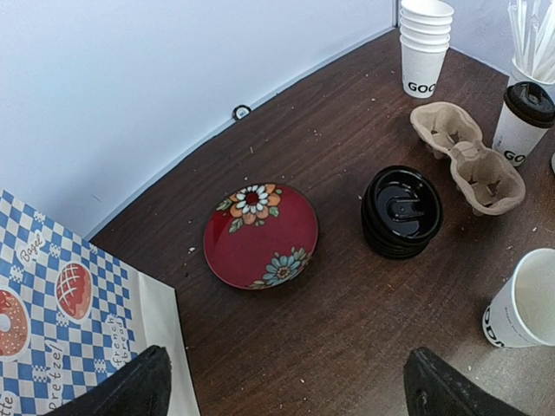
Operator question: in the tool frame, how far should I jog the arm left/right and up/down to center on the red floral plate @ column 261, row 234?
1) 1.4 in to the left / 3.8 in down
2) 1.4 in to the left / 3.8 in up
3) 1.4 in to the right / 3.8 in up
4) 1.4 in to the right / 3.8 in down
1
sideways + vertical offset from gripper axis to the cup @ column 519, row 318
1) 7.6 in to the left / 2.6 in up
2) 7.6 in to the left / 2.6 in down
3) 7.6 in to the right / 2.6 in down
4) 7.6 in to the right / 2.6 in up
3
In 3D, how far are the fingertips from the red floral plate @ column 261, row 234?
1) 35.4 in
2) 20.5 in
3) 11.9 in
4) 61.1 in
3
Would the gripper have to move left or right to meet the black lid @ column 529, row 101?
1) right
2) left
1
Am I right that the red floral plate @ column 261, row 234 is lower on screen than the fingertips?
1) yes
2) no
2
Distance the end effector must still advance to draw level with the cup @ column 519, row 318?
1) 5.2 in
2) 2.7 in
2
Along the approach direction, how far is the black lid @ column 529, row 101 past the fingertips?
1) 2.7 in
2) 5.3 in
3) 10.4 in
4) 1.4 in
3
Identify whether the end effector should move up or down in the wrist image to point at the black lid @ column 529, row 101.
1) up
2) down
1
